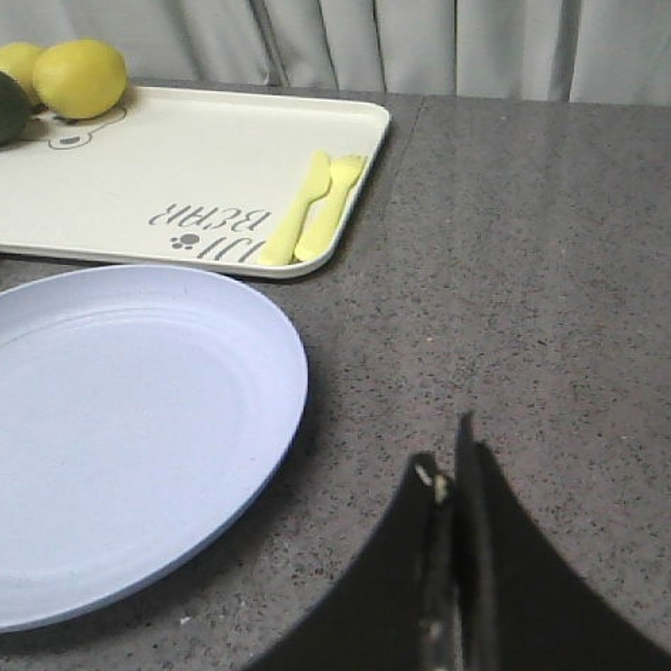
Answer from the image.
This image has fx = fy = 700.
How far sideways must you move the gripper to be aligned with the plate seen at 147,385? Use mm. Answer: left 165 mm
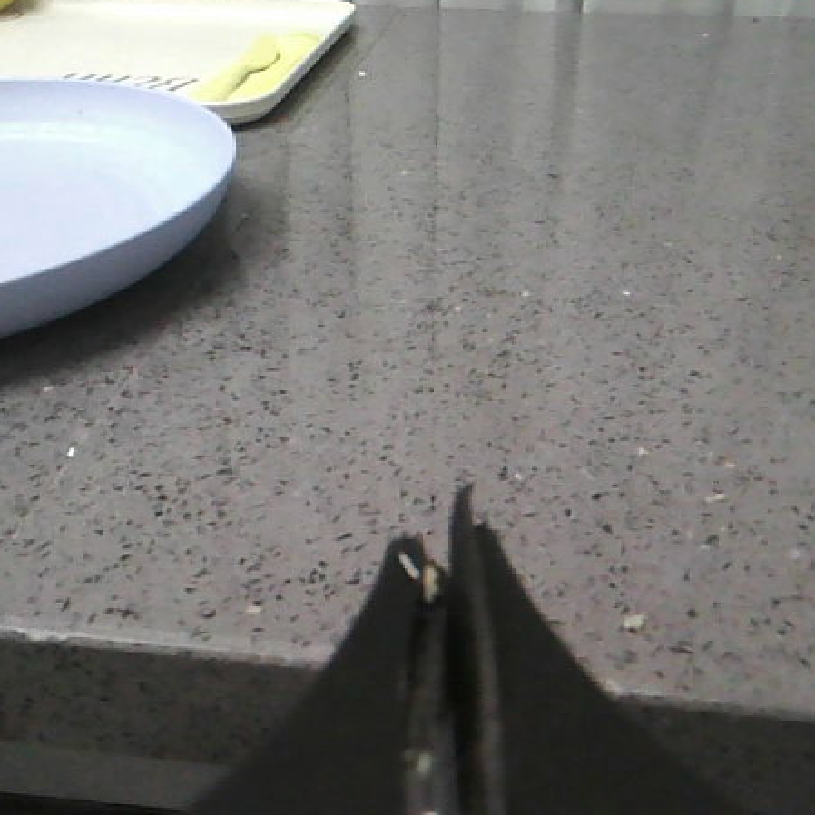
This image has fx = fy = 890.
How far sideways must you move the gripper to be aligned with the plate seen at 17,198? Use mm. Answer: left 170 mm
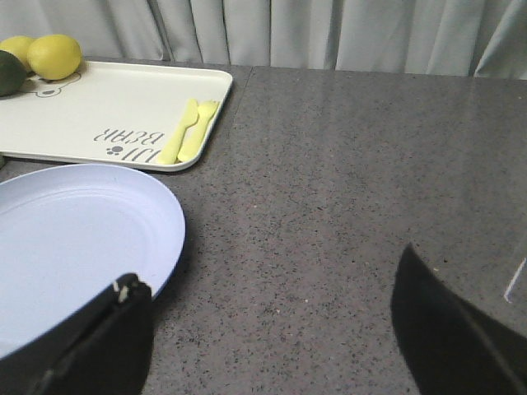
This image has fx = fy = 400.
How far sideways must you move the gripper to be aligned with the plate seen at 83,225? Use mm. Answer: left 177 mm
